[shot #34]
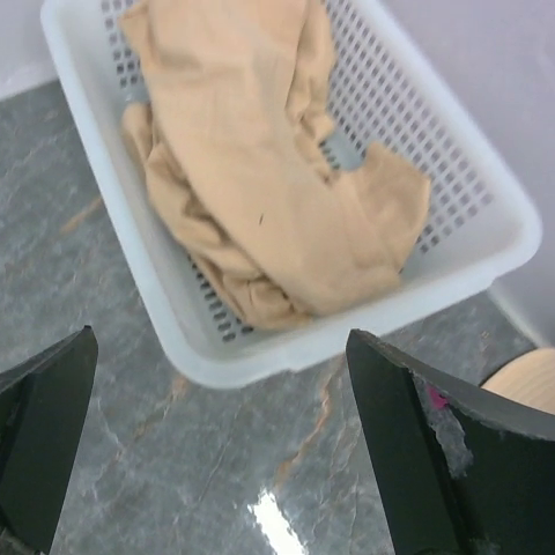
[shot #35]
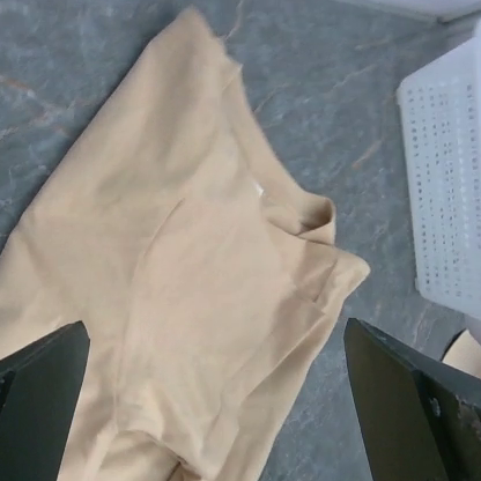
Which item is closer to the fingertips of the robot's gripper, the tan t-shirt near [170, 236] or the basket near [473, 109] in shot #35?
the tan t-shirt
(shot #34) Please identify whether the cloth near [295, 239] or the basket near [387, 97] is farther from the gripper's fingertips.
the basket
